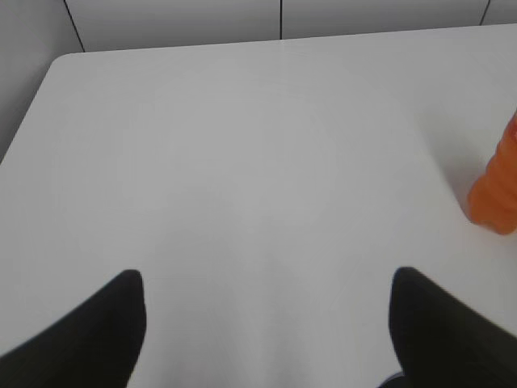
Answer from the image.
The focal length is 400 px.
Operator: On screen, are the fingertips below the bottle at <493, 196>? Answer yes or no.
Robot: Yes.
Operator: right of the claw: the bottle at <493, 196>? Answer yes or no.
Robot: Yes
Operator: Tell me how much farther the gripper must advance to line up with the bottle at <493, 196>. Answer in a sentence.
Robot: To be level with the bottle at <493, 196>, the gripper must still advance 274 millimeters.
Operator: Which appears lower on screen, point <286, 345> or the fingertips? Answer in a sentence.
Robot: In the picture, point <286, 345> appears lower than the fingertips.
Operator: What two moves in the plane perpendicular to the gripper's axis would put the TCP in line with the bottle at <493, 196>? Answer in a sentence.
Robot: To center the bottle at <493, 196> on the tool axis, the gripper moves 232 millimeters right and 83 millimeters down.
